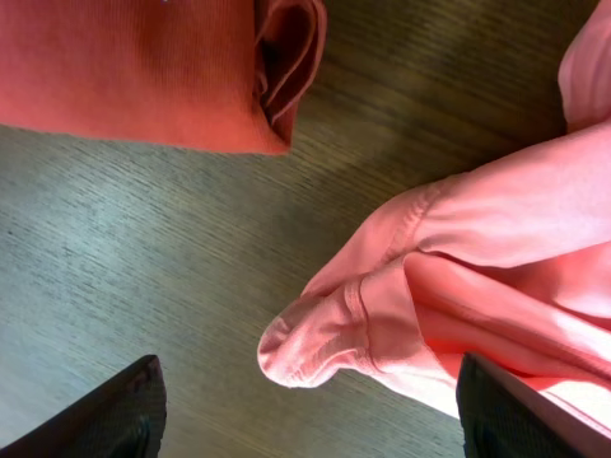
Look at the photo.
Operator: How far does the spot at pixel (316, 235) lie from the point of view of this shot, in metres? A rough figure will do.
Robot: around 0.16 metres
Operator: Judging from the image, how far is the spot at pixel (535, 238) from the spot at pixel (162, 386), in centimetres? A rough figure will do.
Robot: around 11 centimetres
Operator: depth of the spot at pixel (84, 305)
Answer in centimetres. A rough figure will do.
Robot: around 21 centimetres
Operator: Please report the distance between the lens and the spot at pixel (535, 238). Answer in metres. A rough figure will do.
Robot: around 0.12 metres
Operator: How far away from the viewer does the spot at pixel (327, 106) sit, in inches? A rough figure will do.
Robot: around 6 inches
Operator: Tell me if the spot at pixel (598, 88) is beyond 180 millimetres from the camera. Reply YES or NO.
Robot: NO
